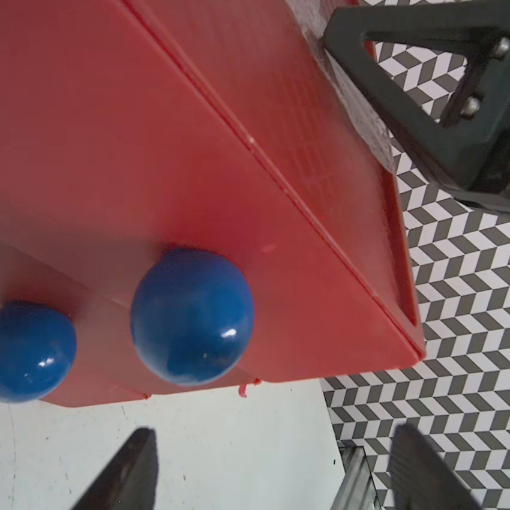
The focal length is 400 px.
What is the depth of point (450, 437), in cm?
56.0
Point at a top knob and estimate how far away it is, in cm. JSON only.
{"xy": [192, 315], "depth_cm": 9.0}
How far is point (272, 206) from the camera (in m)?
0.09
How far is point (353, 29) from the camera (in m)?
0.16
